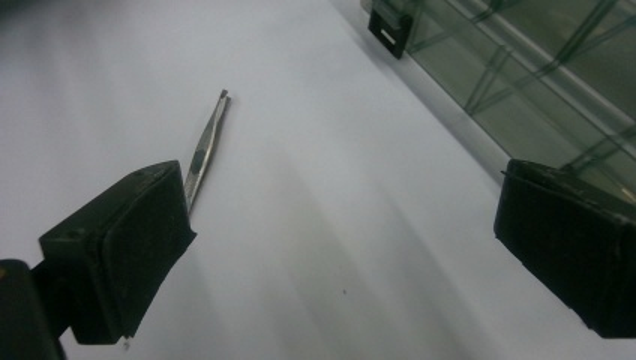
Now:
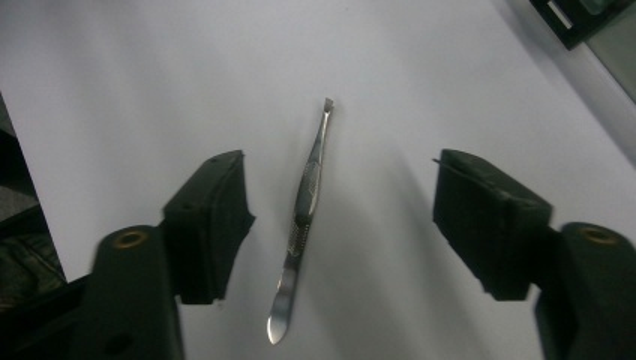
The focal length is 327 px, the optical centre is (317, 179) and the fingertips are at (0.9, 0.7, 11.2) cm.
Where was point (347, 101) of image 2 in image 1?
[240, 95]
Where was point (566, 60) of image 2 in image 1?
[400, 68]
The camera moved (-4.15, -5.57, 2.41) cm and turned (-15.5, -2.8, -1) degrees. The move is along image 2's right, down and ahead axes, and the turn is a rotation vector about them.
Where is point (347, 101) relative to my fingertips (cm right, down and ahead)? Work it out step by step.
In image 1: (240, 95)
Lens distortion: small
Without the rotation = (240, 95) rotated by (15.5, 2.8, 1) degrees = (251, -9)
Parallax in y = -9 − 101 = -110 px
Pixels from centre = -9 − 179 = -188 px
Depth = (focal length × move down − pixels from centre × move ahead) ÷ parallax = (327 × (-5.57) − (-188) × 2.41) ÷ (-110) = (-1821.39 − (-453.08)) ÷ (-110) = -1368.31 ÷ (-110) = 12.4 cm
Right of the camera = (x − centre x) × depth ÷ focal length = (347 − 317) × 12.4 ÷ 327 = 1.1 cm
Down from the camera = (y − centre y) × depth ÷ focal length = (101 − 179) × 12.4 ÷ 327 = -3.0 cm
From the fingertips = (right, down, depth) − fingertips = (1.1, -3.0, 12.4) − (0.9, 0.7, 11.2) = (0.2, -3.7, 1.2) cm
Would closing now pinch that exact spot? no
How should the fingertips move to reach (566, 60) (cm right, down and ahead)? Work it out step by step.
In image 1: (400, 68)
Lens distortion: small
Without the rotation = (400, 68) rotated by (15.5, 2.8, 1) degrees = (434, -44)
Parallax in x = 434 − 566 = -132 px
Pixels from centre = 434 − 317 = 117 px
Depth = (focal length × move right − pixels from centre × move ahead) ÷ parallax = (327 × (-4.15) − 117 × 2.41) ÷ (-132) = (-1357.05 − 281.97) ÷ (-132) = -1639.02 ÷ (-132) = 12.4 cm
Right of the camera = (x − centre x) × depth ÷ focal length = (566 − 317) × 12.4 ÷ 327 = 9.4 cm
Down from the camera = (y − centre y) × depth ÷ focal length = (60 − 179) × 12.4 ÷ 327 = -4.5 cm
From the fingertips = (right, down, depth) − fingertips = (9.4, -4.5, 12.4) − (0.9, 0.7, 11.2) = (8.5, -5.2, 1.2) cm
Would closing now pinch that exact spot? no
